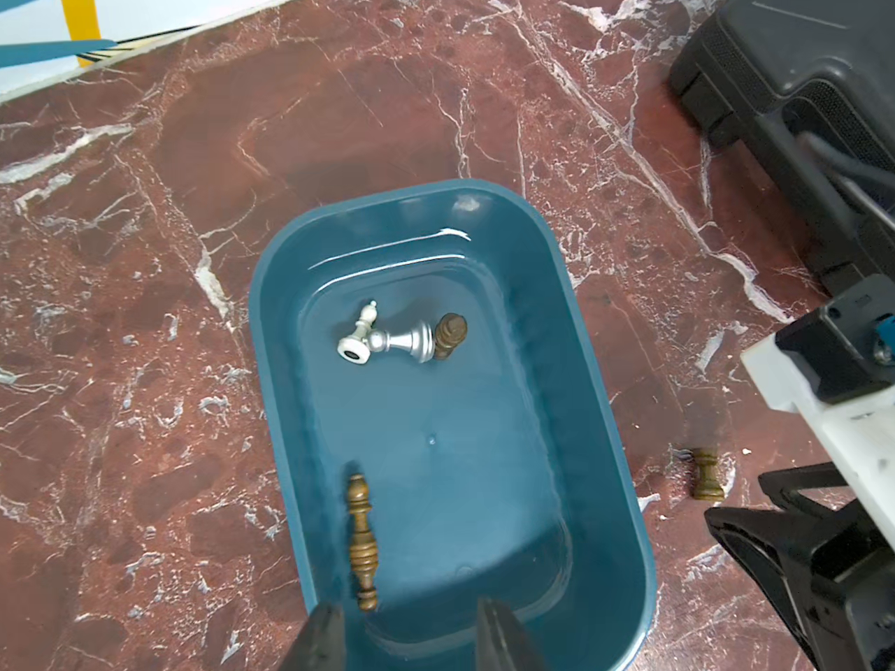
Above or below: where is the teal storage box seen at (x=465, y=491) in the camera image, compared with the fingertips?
In the camera image, the teal storage box seen at (x=465, y=491) is above the fingertips.
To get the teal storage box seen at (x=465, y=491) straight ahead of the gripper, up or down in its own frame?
To aim directly at the teal storage box seen at (x=465, y=491), the end effector must shift, in its own frame, down.
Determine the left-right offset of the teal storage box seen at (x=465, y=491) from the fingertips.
Roughly 3.4 centimetres to the right for the teal storage box.
